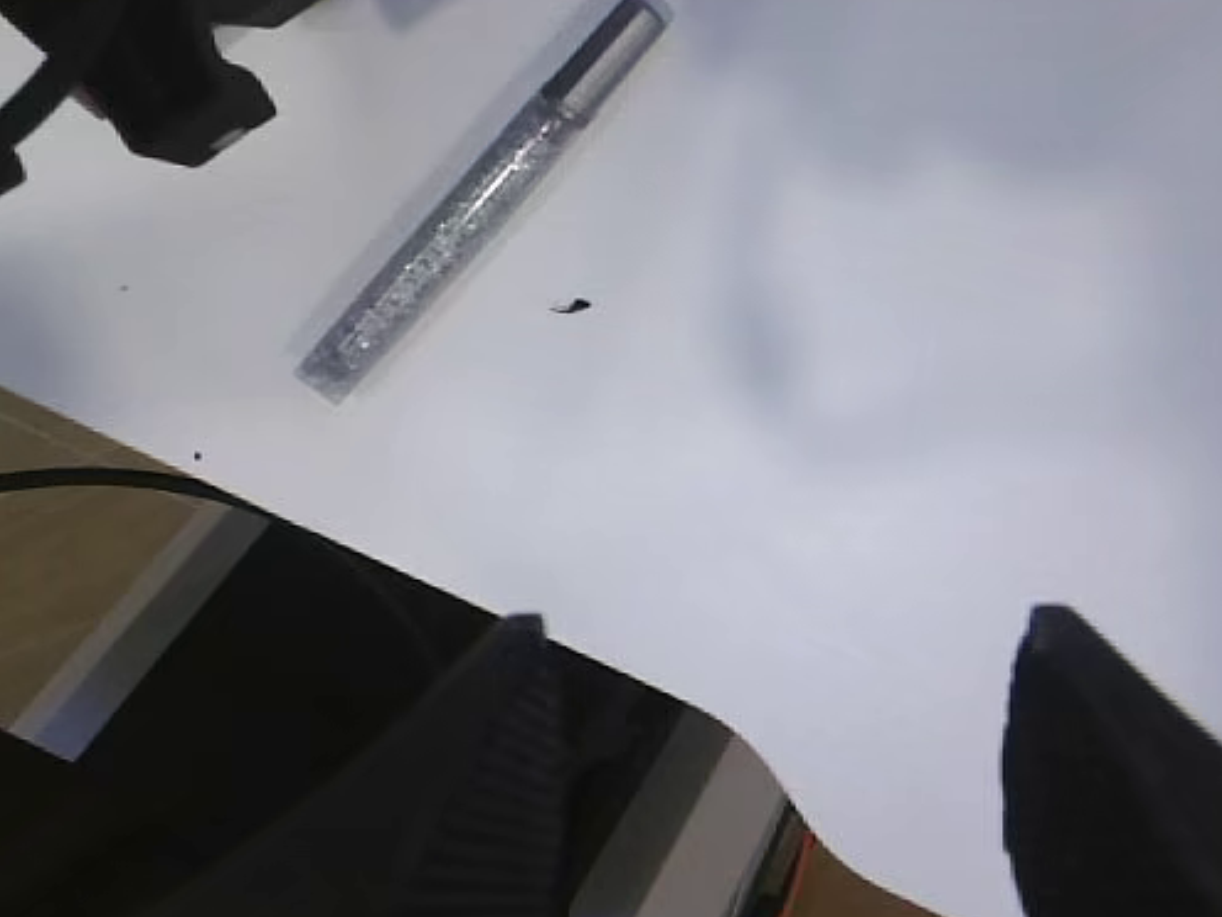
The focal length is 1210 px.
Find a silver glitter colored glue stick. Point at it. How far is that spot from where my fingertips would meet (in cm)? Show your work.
Where the fingertips would meet: pixel (777, 644), depth ≈ 12.1 cm
Silver glitter colored glue stick: pixel (513, 166), depth ≈ 29.4 cm
Forward = object depth - fingertip depth = 29.4 - 12.1 = 17.3 cm
Right of the fingertips ≈ -6.6 cm
Down from the fingertips ≈ -8.0 cm
Straight-line distance = sqrt(forward^2 + right^2 + down^2) = sqrt(17.3^2 + (-6.6)^2 + (-8.0)^2) = 20.2 cm
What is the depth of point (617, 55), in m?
0.289
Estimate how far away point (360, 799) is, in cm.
8.3
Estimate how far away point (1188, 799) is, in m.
0.082
